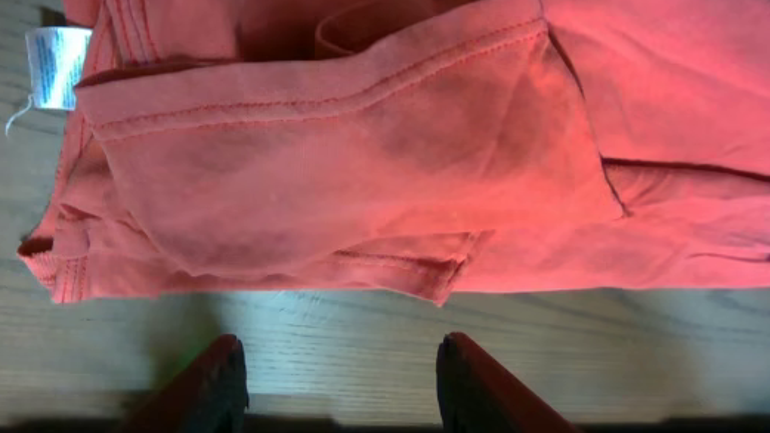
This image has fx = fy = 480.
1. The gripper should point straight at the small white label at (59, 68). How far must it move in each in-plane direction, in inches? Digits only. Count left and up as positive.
[4.1, 1.4]
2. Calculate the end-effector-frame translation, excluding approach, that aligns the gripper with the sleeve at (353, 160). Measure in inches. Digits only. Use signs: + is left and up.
[-0.2, 0.0]
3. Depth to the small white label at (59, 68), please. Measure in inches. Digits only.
6.9
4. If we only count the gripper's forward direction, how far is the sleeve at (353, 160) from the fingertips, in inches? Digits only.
3.9
